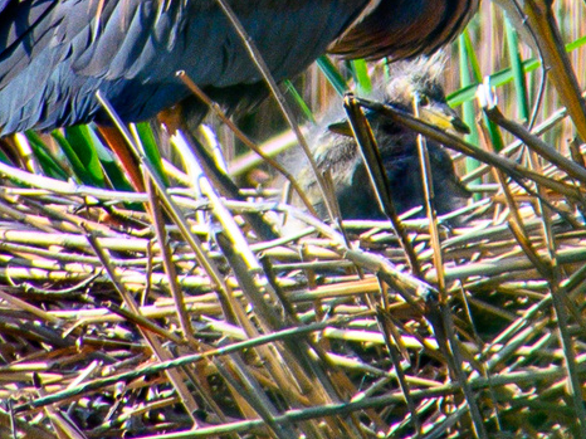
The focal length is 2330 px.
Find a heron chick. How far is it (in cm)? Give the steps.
Pixel: (392, 149)
Opposite edges: (307, 199), (453, 110)
Apparent size = sqrt((453 - 307)^2 + (199 - 110)^2) = 171 px
Actual size: about 11.0 cm
Depth = focal length * actual size / apparent size = 2330 * 11.0 / 171 = 149.9 cm
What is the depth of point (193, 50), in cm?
146.4
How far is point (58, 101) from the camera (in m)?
1.41
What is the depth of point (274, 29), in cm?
148.1
